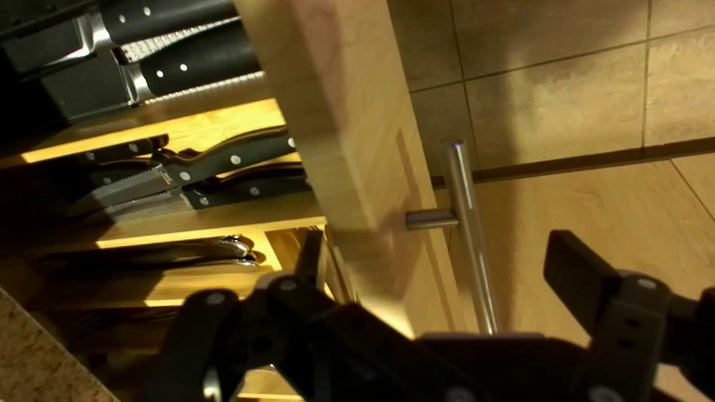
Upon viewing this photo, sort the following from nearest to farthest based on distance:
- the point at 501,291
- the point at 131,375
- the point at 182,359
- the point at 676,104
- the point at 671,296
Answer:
1. the point at 182,359
2. the point at 671,296
3. the point at 131,375
4. the point at 501,291
5. the point at 676,104

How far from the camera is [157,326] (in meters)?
0.377

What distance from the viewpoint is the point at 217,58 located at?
8.88 inches

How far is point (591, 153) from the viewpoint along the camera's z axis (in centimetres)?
89.8

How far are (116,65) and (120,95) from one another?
0.020m

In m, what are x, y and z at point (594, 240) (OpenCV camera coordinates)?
(0.396, 0.066, 0.694)

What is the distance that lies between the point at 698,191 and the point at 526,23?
0.421 m

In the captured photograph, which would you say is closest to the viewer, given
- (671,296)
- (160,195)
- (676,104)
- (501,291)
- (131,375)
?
(671,296)

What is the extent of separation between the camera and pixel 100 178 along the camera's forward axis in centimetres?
28.7

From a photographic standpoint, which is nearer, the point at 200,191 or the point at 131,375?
the point at 200,191

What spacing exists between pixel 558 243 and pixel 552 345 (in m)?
0.066

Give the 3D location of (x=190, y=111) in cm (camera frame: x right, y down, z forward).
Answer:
(-8.9, -4.7, 21.4)

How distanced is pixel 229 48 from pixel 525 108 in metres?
0.785

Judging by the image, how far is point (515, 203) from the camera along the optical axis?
85.6cm

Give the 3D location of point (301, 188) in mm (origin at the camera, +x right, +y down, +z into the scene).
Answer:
(-36, -8, 250)

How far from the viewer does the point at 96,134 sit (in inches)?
9.19

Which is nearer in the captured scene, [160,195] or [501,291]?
[160,195]

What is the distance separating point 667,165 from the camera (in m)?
0.767

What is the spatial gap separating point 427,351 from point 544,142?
3.048ft

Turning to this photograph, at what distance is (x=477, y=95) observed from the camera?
34.57 inches

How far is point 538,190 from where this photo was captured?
0.858m

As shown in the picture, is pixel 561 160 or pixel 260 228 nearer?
pixel 260 228

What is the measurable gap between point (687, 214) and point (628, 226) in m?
0.084
